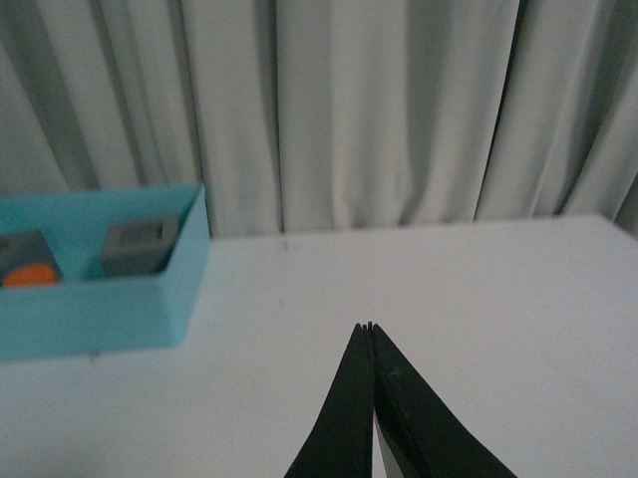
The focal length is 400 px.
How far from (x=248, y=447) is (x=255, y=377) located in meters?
0.077

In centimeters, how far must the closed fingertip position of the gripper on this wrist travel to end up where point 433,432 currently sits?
3.8

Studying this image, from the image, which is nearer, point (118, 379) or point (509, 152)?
point (118, 379)

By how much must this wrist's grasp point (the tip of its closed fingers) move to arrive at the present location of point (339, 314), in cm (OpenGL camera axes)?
(1.7, -6.5, -39.2)

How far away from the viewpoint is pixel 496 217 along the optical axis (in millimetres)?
674

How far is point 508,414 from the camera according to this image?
37.0 centimetres

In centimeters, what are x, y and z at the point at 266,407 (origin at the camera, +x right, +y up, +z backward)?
(-5.1, -15.8, -38.0)

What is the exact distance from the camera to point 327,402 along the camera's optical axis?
0.236 ft

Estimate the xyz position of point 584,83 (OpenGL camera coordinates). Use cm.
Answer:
(37.9, 23.0, -56.2)

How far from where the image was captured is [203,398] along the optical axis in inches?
15.40

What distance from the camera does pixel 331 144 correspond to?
56.9 centimetres

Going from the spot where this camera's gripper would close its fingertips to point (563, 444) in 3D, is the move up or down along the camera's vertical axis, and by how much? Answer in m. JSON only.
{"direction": "down", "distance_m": 0.154}

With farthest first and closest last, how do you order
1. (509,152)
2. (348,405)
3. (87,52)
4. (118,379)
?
(509,152) → (87,52) → (118,379) → (348,405)

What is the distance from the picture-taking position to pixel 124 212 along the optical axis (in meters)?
0.587

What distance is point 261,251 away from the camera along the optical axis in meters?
0.615

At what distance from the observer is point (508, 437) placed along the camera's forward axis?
13.83 inches

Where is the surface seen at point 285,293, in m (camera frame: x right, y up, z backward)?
(-0.045, -0.066, -0.529)

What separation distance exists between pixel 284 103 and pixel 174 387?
375 millimetres

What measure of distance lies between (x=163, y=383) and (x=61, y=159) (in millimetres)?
374

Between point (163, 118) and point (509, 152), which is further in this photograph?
point (509, 152)

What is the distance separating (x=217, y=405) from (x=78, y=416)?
133 millimetres

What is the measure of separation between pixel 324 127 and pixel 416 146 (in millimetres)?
146

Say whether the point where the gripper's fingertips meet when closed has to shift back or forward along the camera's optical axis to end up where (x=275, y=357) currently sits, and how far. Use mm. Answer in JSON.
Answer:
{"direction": "forward", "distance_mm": 335}

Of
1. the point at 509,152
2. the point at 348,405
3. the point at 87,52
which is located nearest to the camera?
the point at 348,405

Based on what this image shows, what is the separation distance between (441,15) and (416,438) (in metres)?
0.547

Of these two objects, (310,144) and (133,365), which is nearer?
(133,365)

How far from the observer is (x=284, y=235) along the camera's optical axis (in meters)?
0.655
